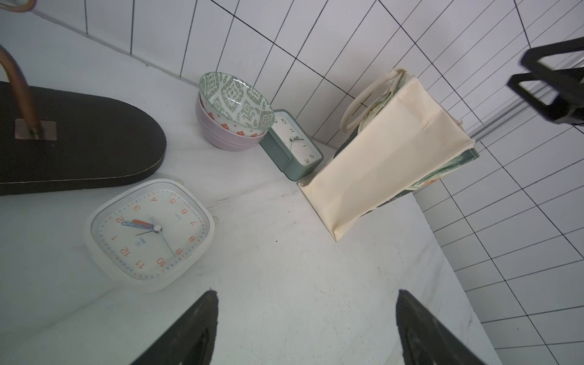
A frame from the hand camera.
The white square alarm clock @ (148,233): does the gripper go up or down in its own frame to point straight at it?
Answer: down
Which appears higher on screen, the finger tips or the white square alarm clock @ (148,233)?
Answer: the white square alarm clock @ (148,233)
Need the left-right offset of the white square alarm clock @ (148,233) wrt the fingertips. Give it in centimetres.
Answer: 14.9 cm left
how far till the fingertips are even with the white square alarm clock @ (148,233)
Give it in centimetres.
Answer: 9.4 cm
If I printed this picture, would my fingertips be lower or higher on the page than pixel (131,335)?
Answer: higher
